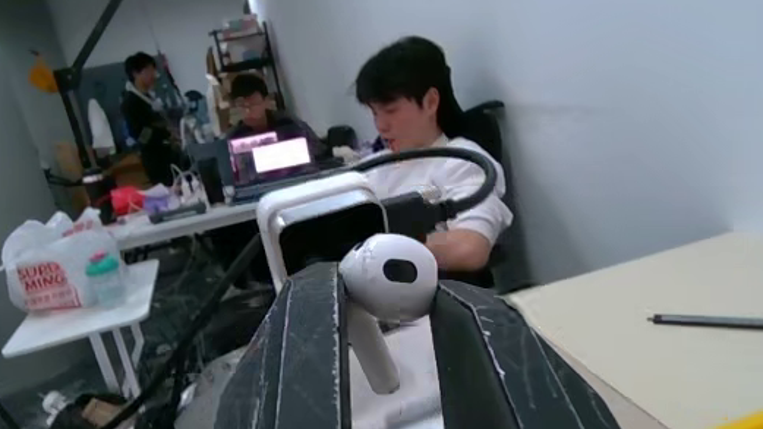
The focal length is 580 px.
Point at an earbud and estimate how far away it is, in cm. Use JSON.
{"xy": [390, 271], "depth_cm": 10.1}
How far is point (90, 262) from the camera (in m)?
1.53
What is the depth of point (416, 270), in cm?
10.1
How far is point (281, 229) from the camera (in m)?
0.20
